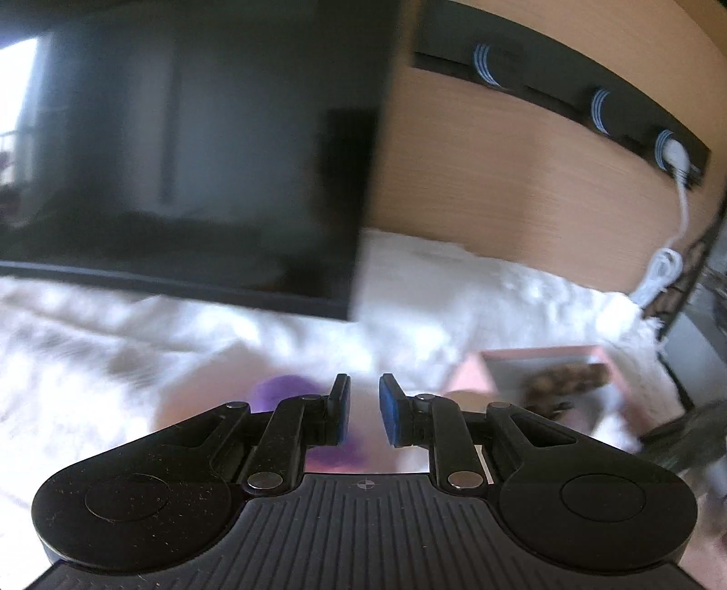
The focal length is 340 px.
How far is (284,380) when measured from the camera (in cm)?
28.3

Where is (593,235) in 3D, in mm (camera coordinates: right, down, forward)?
(294, -86, 362)

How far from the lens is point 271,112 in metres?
0.19

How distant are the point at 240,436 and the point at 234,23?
0.23m

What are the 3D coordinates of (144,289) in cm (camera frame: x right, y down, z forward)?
(-19.6, -1.1, 25.4)

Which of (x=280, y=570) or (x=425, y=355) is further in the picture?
(x=425, y=355)

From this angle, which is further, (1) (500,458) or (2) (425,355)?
(2) (425,355)

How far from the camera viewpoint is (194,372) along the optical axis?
0.27 metres

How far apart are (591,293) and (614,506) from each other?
485mm

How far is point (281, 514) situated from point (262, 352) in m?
0.27

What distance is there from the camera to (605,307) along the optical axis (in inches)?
16.95

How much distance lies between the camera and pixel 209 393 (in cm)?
26.1

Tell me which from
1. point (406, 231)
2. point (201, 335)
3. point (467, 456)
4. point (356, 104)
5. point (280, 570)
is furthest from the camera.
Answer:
point (406, 231)

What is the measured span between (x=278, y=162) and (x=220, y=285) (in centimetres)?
10.8

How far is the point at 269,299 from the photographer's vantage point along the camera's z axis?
25.9cm

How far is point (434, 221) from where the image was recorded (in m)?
0.38

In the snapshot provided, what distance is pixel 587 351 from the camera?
32.8 centimetres

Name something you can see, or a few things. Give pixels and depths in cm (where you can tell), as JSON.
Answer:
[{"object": "white blanket", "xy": [455, 282], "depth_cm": 34.6}, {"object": "dark monitor", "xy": [182, 150], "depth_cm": 19.2}, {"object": "white cable", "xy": [668, 259]}, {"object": "box", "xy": [545, 354], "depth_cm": 30.5}, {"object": "blurred purple round sponge", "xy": [282, 390]}]
